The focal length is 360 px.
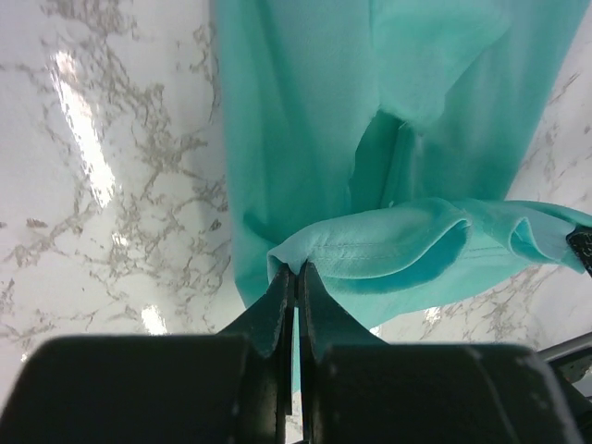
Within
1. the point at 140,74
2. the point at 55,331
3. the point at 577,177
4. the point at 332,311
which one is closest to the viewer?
the point at 332,311

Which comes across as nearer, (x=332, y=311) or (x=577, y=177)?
(x=332, y=311)

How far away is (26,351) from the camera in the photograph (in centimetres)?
22.0

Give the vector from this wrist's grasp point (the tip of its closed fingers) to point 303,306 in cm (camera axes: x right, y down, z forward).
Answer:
(0.2, 0.3, -5.4)

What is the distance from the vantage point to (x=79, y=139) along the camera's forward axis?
0.172m

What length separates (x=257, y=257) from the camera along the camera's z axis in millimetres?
222

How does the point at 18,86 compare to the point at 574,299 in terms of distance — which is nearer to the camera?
the point at 18,86

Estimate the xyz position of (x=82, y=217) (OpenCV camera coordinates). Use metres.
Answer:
(-0.116, -0.003, 0.191)

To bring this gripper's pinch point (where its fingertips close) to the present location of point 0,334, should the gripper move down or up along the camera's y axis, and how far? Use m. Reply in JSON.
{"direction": "down", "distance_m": 0.046}

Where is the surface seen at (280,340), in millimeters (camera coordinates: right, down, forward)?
(-4, 23, 71)

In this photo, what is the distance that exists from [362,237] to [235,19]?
115 mm

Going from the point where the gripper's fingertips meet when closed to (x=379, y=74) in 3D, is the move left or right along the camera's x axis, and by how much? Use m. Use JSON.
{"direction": "right", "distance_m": 0.041}

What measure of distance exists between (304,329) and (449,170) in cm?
20.5

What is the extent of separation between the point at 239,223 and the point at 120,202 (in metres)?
0.065

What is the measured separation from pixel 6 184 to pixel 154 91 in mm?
84

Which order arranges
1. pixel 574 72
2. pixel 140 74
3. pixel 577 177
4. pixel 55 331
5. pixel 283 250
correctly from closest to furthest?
pixel 283 250 → pixel 140 74 → pixel 55 331 → pixel 574 72 → pixel 577 177

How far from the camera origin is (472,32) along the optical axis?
0.197m

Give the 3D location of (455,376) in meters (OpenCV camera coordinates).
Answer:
(0.014, 0.013, 0.031)

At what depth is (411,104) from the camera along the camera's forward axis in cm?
19.9

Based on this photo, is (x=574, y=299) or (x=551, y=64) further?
(x=574, y=299)

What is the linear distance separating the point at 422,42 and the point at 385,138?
0.055 metres

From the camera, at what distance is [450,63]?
20.5 centimetres

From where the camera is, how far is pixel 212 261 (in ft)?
0.762

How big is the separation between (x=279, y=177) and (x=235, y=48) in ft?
0.228

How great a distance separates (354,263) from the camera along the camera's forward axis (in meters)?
0.152

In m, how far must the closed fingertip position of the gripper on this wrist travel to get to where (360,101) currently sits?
0.088

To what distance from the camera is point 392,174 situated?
23.2 cm
